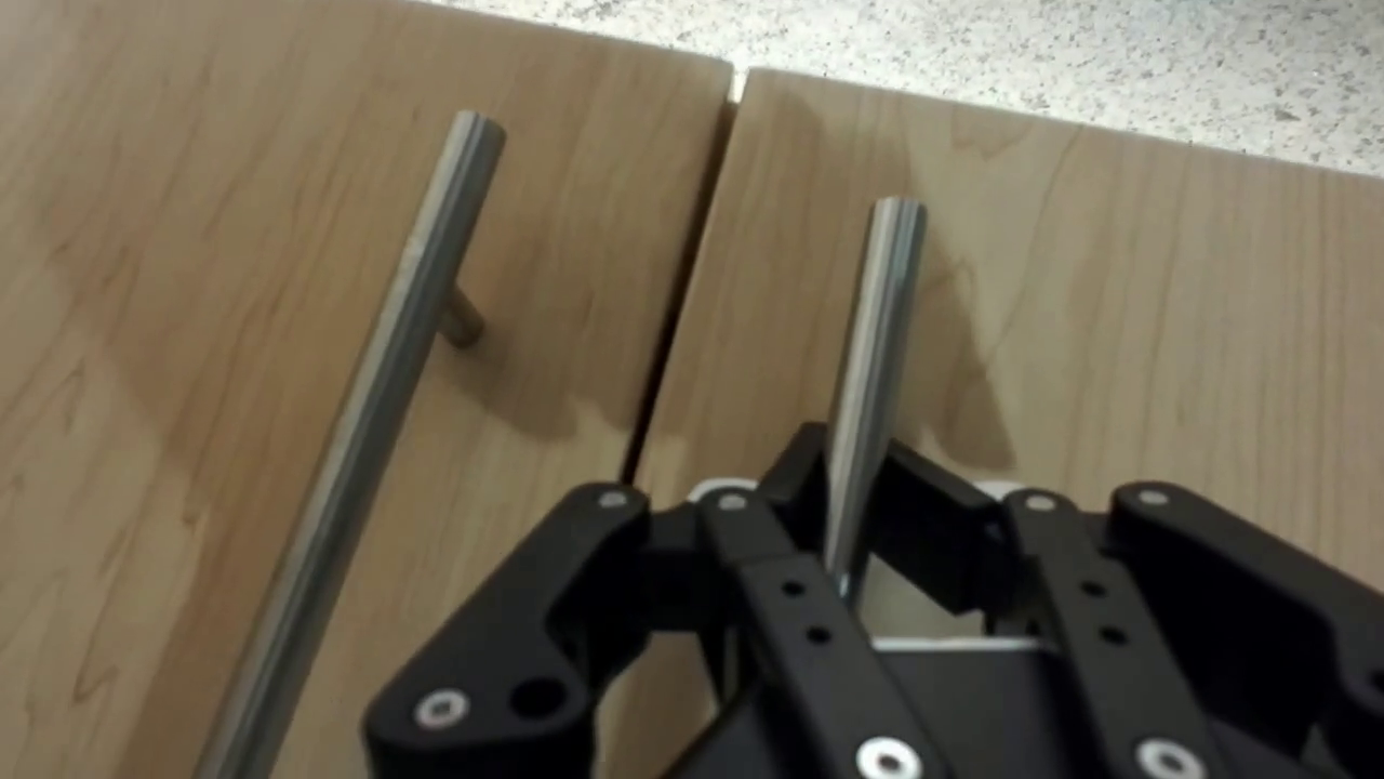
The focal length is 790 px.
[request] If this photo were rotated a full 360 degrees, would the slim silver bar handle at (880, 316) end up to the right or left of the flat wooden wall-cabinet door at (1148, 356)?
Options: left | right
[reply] left
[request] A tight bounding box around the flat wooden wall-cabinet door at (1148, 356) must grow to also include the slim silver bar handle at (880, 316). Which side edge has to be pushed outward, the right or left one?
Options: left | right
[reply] left
